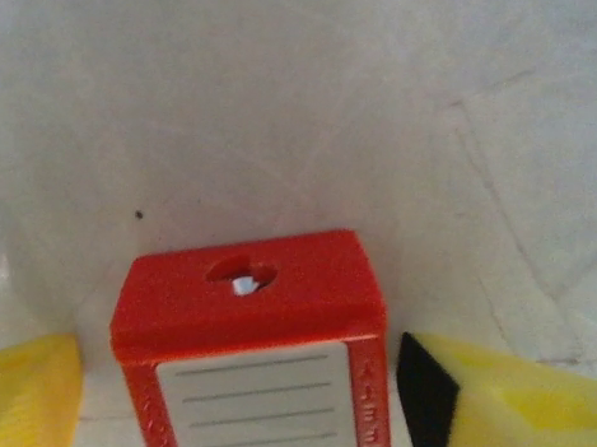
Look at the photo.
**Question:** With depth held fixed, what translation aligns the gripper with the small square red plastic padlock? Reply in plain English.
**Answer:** The offset is 0.0 inches to the right and 0.8 inches up.

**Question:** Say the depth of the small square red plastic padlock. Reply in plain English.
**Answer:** 2.7 inches or so.

